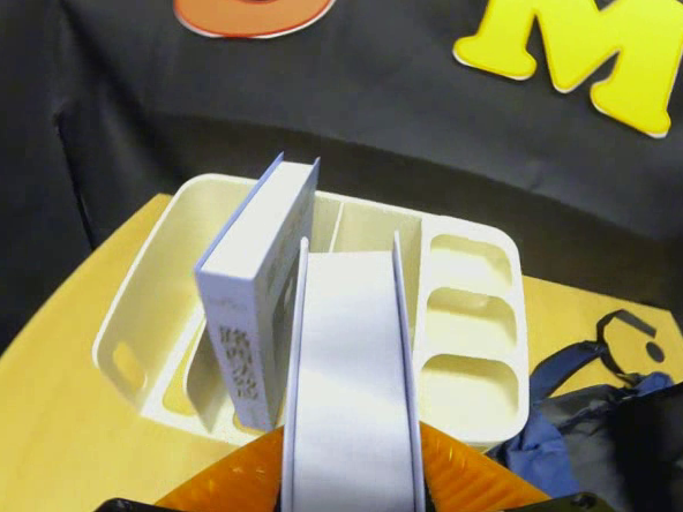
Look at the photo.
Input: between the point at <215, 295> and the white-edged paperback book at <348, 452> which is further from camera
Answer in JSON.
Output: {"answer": "point at <215, 295>"}
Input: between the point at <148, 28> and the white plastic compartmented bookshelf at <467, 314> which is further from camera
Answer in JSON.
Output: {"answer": "point at <148, 28>"}
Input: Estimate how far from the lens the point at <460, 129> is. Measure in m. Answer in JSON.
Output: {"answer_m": 0.461}
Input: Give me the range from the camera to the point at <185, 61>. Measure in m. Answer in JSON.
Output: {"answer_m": 0.455}
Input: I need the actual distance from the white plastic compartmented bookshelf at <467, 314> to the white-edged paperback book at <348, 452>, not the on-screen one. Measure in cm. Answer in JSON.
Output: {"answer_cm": 24.1}
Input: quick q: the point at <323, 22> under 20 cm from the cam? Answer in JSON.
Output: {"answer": false}
